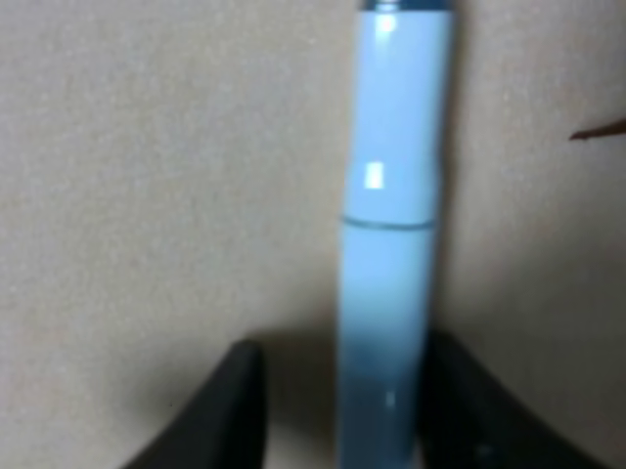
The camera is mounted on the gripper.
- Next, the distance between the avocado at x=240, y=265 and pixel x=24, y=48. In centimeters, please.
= No avocado in view
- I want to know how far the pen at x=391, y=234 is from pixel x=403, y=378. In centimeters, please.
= 3
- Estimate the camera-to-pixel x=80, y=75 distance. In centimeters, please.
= 11
